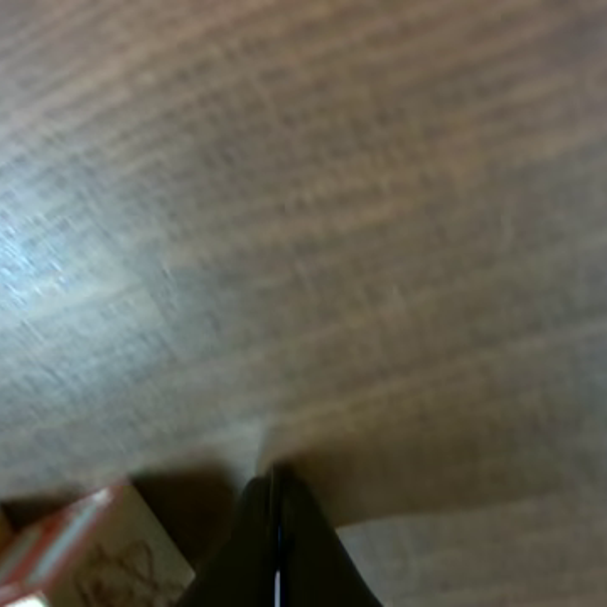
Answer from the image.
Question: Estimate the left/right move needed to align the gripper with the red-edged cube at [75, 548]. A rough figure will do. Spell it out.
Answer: thirty-two millimetres left

